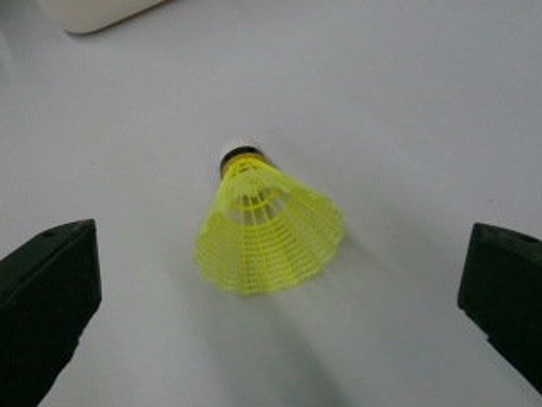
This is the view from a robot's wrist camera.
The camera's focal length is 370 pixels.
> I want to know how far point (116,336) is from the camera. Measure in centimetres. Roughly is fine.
about 17 cm
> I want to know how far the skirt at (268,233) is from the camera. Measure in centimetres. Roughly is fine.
about 19 cm
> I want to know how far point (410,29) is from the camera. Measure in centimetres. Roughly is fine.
about 28 cm
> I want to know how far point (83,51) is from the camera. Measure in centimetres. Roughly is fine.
about 29 cm
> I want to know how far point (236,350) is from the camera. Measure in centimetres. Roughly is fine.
about 16 cm
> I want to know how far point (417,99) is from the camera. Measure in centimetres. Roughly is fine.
about 24 cm
